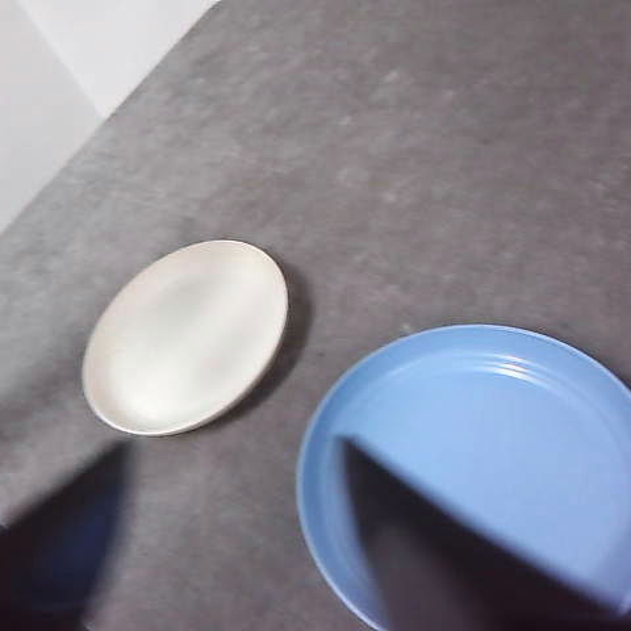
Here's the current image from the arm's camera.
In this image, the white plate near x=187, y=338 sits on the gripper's left.
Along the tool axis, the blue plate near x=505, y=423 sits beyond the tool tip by 21 cm.
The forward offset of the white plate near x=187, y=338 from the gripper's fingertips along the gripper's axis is 38 cm.
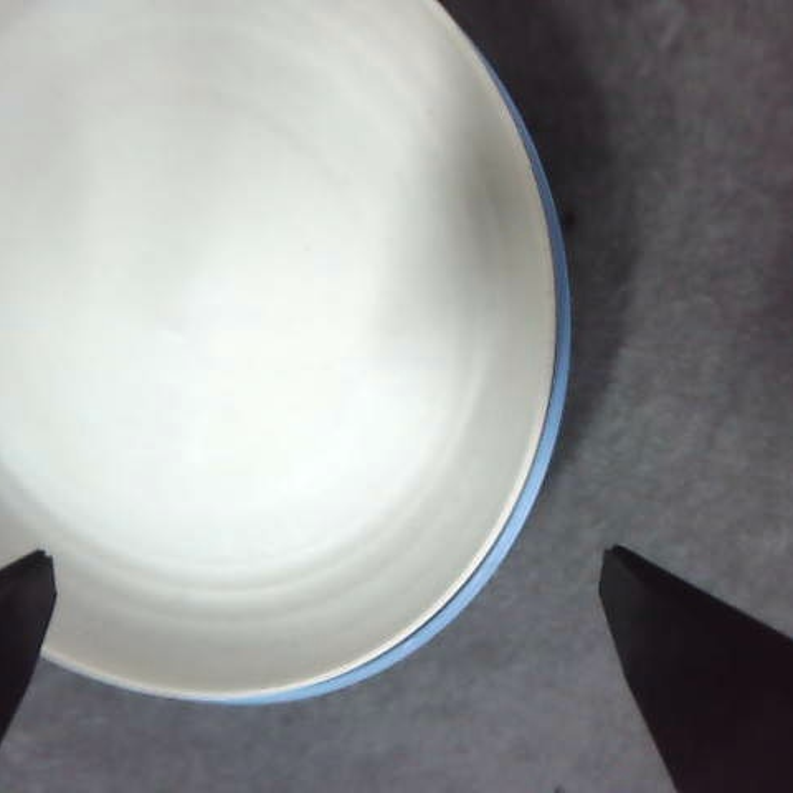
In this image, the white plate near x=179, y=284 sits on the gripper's left.
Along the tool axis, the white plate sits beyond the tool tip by 10 cm.
